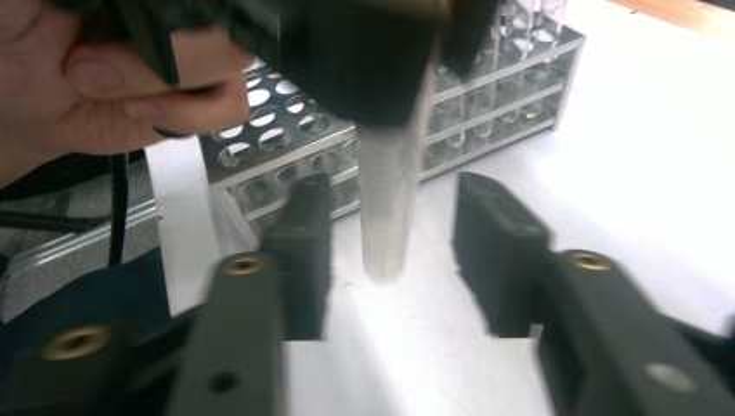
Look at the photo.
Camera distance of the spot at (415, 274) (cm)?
The depth is 22.6 centimeters.
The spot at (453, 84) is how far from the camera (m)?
I'd estimate 0.221 meters.
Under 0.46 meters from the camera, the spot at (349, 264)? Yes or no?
Yes.
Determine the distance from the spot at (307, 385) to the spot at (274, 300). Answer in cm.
My estimate is 15.1 centimeters.
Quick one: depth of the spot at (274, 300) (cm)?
6.4 centimeters, roughly.
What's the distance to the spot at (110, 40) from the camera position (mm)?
122 millimeters.
